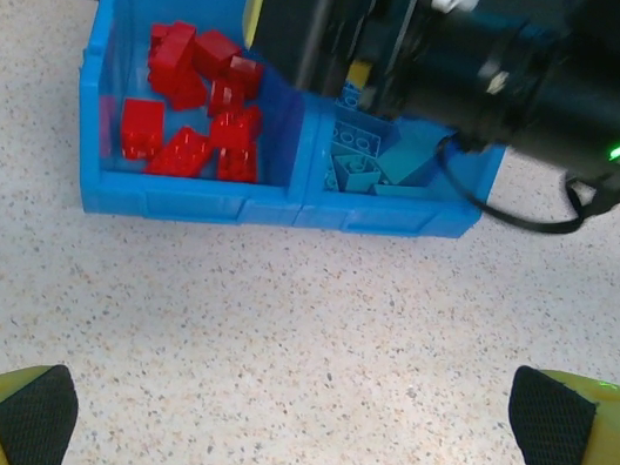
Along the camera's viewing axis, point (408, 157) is 0.420 meters out.
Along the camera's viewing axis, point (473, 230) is 0.452 meters out.
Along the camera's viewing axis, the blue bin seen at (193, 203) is 0.318 meters out.
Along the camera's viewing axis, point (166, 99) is 0.407 meters out.
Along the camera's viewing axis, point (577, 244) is 0.487 meters out.
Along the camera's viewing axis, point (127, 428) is 0.274 meters out.
